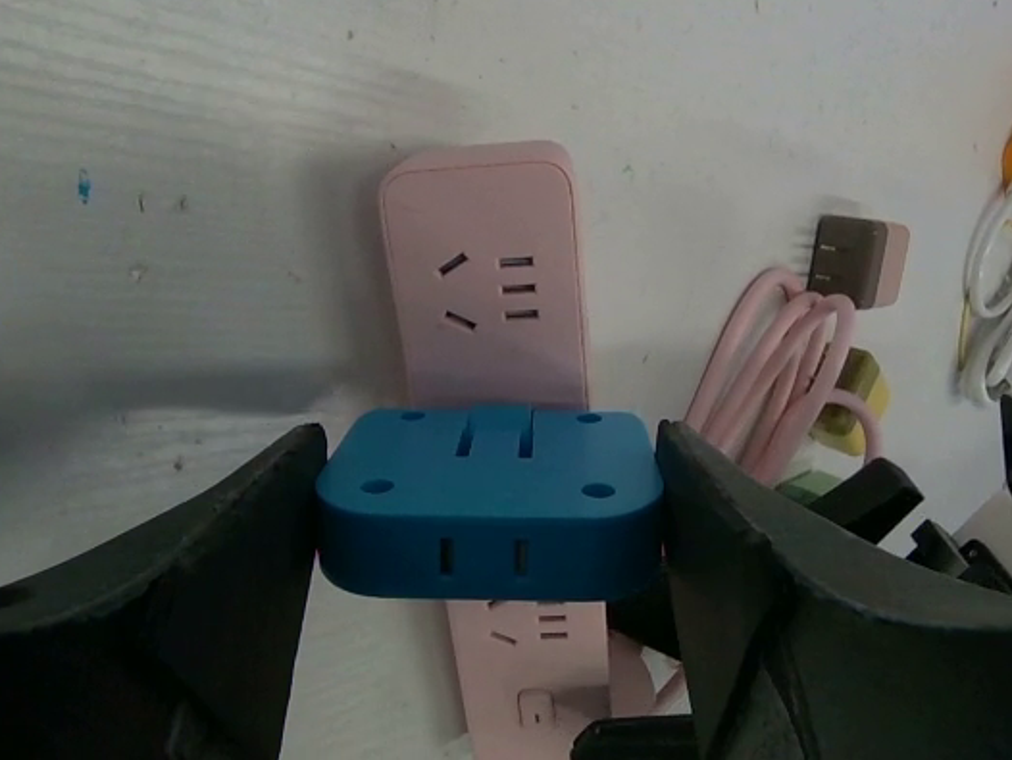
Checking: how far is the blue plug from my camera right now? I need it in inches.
In this image, the depth of the blue plug is roughly 5.0 inches.
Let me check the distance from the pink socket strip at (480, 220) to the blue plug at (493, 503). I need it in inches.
The direct distance between the pink socket strip at (480, 220) and the blue plug at (493, 503) works out to 2.5 inches.
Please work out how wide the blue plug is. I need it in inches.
The width across the blue plug works out to 2.2 inches.
